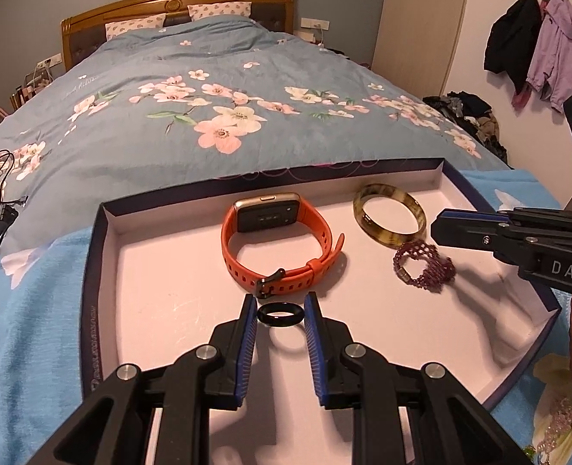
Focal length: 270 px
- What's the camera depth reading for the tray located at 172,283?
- 0.143 m
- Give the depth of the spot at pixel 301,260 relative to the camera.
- 0.165 m
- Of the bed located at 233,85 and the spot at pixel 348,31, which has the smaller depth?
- the bed located at 233,85
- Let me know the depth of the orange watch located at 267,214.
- 0.166 m
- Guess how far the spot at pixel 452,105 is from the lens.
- 1.236 m
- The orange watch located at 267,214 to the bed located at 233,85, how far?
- 0.606 m
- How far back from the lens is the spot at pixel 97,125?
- 0.352 m
